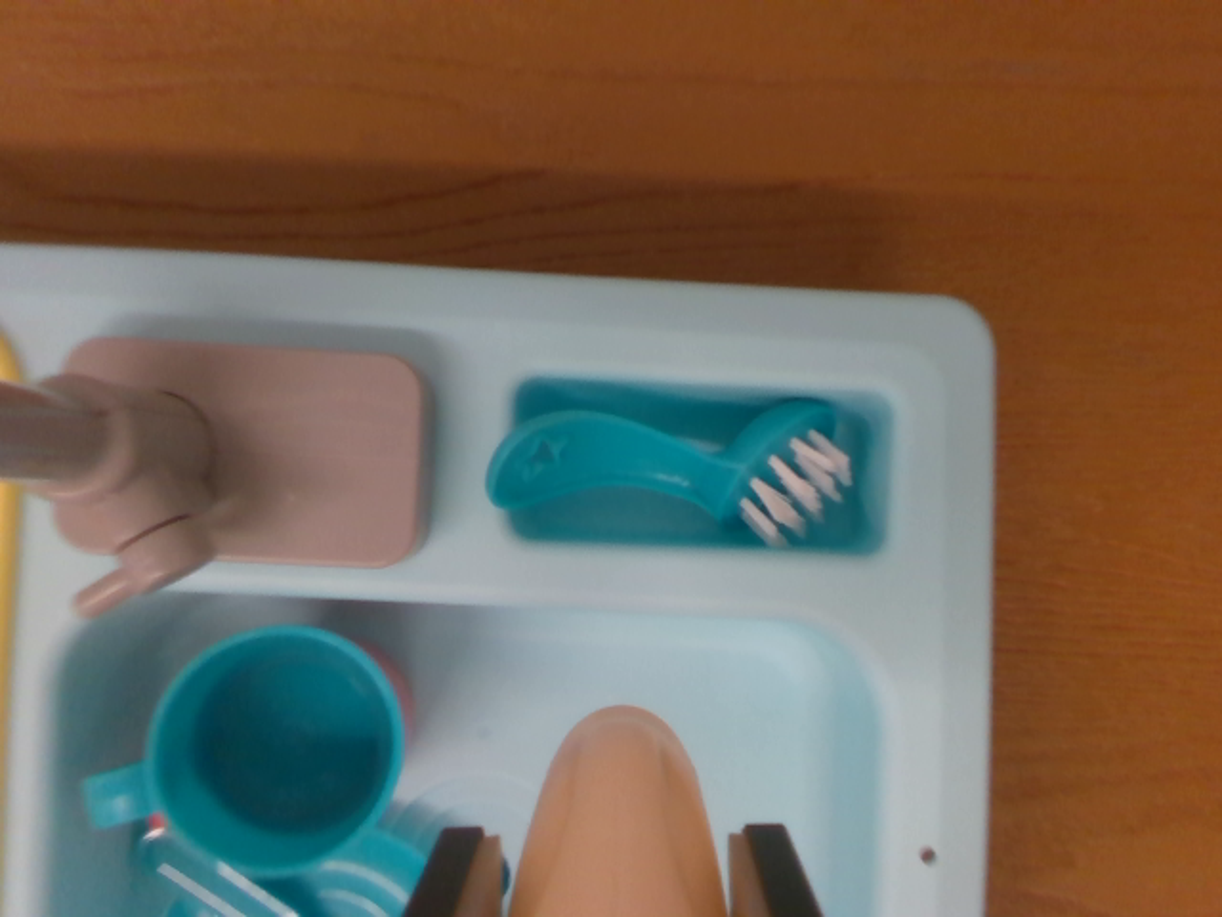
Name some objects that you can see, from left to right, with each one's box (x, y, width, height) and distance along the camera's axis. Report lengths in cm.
1. yellow plastic object: [0, 336, 19, 539]; 28.0 cm
2. light blue toy sink: [0, 246, 993, 671]; 32.4 cm
3. brown toy faucet: [0, 374, 214, 243]; 22.9 cm
4. teal toy cup: [84, 627, 340, 258]; 31.9 cm
5. teal toy brush: [487, 399, 366, 147]; 29.3 cm

